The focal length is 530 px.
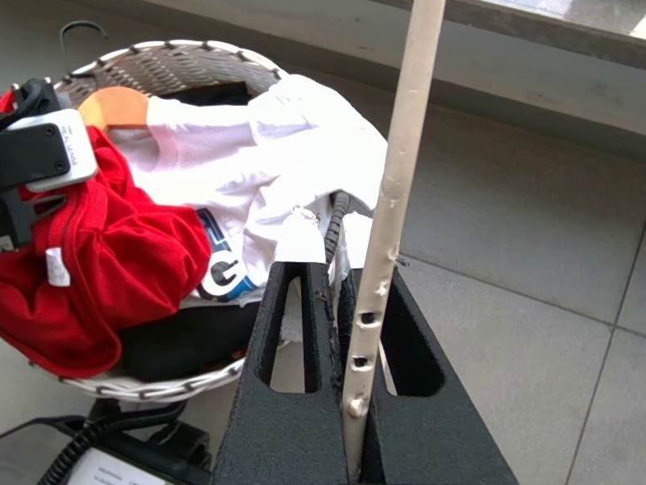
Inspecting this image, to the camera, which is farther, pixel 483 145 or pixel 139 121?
pixel 483 145

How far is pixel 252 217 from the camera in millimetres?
453

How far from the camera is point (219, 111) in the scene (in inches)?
19.35

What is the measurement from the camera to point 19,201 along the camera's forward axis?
0.35 metres

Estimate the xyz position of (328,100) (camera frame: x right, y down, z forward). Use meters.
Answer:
(0.004, -0.124, 0.471)

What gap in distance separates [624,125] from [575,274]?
0.21 meters

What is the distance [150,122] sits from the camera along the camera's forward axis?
50.3 cm

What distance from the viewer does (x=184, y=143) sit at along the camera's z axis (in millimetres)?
513

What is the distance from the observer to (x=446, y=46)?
2.224 feet

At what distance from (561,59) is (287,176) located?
0.37 meters

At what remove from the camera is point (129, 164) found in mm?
539

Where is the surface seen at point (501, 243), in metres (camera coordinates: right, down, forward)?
(0.252, 0.001, 0.792)

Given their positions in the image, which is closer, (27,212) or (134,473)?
(27,212)

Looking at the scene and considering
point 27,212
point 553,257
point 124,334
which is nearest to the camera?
point 27,212

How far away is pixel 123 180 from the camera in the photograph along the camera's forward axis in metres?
0.49

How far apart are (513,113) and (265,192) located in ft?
1.52

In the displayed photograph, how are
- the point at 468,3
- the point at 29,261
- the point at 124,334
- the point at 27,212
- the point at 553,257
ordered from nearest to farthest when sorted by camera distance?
the point at 27,212, the point at 29,261, the point at 124,334, the point at 468,3, the point at 553,257

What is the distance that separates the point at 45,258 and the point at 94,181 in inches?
3.08

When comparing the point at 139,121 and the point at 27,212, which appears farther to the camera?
the point at 139,121

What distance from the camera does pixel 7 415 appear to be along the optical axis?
2.682ft

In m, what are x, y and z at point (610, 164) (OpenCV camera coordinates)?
(0.404, -0.111, 0.792)

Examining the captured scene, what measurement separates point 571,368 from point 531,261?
0.15m

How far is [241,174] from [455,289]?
42.7 cm
